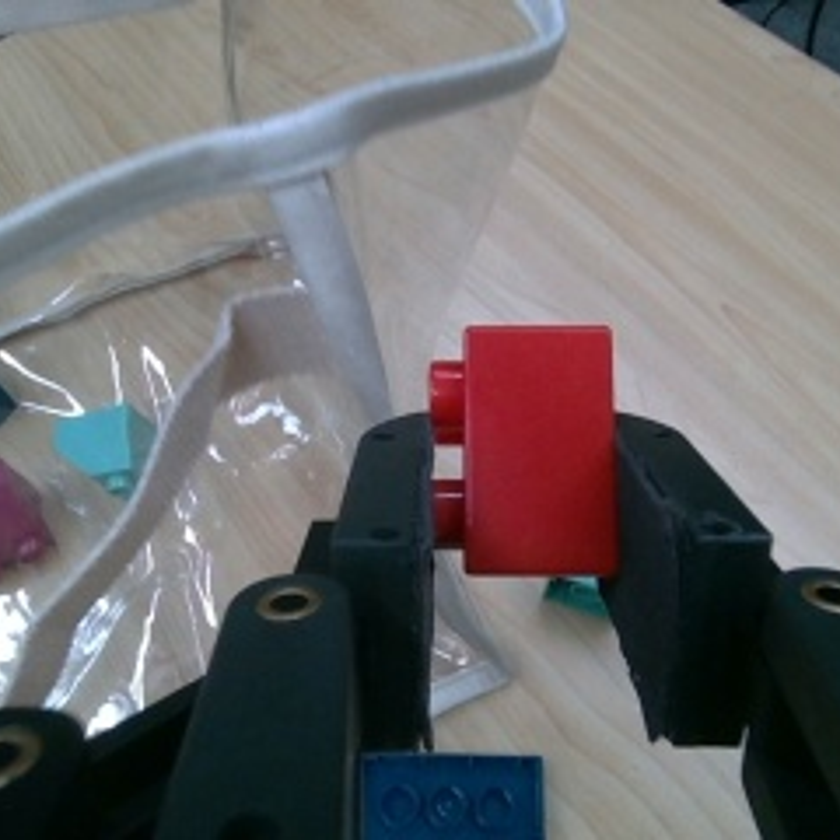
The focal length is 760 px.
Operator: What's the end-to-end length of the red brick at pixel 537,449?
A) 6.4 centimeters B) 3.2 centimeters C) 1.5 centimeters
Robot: B
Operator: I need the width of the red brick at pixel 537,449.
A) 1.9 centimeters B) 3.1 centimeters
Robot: A
